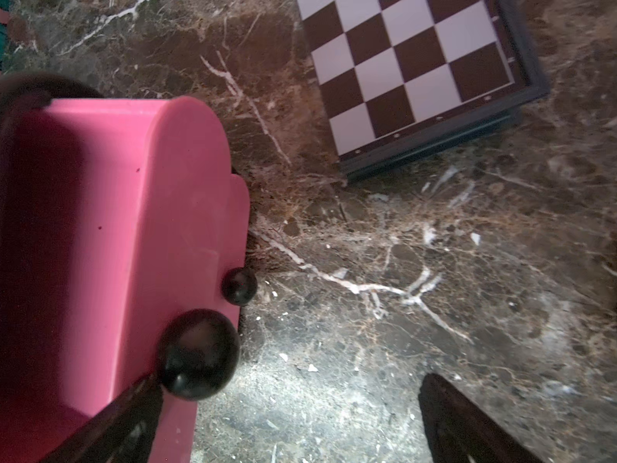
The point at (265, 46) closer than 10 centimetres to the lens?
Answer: No.
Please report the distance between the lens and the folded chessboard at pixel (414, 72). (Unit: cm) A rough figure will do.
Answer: 19 centimetres.
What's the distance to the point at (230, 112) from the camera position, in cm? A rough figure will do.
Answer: 27 centimetres.
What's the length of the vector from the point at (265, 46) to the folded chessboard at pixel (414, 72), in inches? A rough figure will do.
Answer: 6 inches.
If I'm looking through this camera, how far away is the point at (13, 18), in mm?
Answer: 422 millimetres.
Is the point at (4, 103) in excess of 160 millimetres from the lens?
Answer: No.
